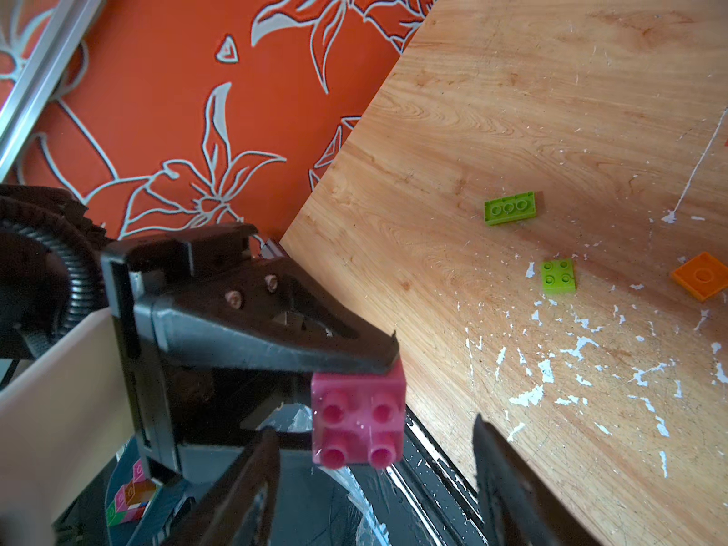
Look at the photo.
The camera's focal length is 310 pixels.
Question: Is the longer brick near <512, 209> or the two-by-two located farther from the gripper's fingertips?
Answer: The longer brick

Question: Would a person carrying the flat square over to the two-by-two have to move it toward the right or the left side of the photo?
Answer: Left

